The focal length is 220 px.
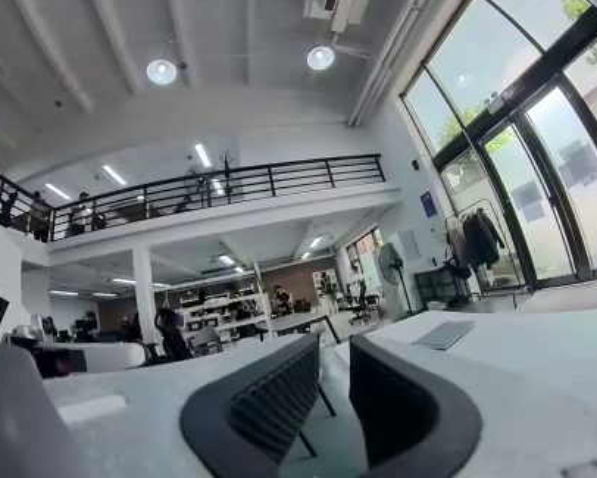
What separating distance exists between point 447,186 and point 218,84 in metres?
5.594

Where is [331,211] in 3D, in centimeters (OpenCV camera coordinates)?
(62.6, -53.7, 421.1)

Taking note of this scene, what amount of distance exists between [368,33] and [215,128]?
12.777 feet

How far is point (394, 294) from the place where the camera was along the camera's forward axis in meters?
4.455

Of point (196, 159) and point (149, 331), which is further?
point (196, 159)

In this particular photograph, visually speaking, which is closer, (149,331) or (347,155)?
(149,331)

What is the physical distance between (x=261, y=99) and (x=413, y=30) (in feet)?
11.903

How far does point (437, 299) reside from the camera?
365.1 cm

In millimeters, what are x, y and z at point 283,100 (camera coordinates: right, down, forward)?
(-454, -3335, 4885)

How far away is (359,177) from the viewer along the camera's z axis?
471.4 cm

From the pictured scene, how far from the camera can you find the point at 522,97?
1.642 metres

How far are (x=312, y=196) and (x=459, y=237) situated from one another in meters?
2.660

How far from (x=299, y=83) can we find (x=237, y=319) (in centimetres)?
558.5

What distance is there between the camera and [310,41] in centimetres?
367.2

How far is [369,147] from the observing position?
16.270ft

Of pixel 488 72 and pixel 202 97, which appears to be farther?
pixel 202 97

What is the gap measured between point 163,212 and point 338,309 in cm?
504.5

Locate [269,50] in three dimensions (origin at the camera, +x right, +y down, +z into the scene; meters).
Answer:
(-0.727, -3.896, 3.808)

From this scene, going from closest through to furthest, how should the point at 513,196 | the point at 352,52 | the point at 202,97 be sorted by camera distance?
1. the point at 513,196
2. the point at 352,52
3. the point at 202,97

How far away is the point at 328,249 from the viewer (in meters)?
7.020

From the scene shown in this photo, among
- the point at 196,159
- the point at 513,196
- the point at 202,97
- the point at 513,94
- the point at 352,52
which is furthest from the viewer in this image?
the point at 196,159

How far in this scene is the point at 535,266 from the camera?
6.697ft

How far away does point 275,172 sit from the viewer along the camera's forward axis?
4451 millimetres
